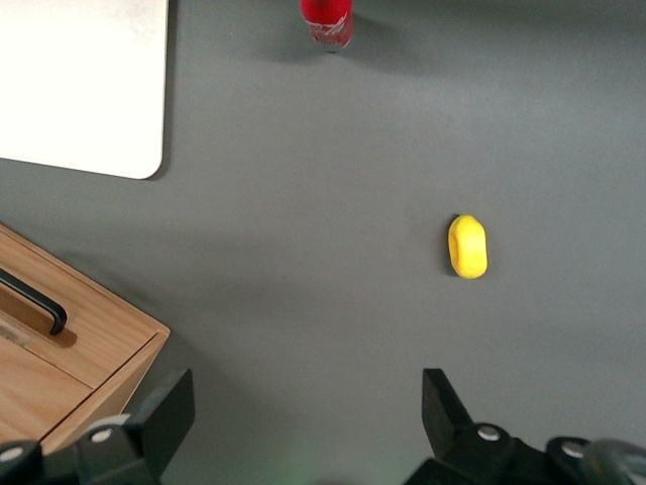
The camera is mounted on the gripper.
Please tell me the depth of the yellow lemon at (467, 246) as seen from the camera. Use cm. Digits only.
49.7
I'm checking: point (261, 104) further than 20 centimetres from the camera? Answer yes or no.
Yes.
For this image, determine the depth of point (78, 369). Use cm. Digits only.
43.9
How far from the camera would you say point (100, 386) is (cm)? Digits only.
44.1
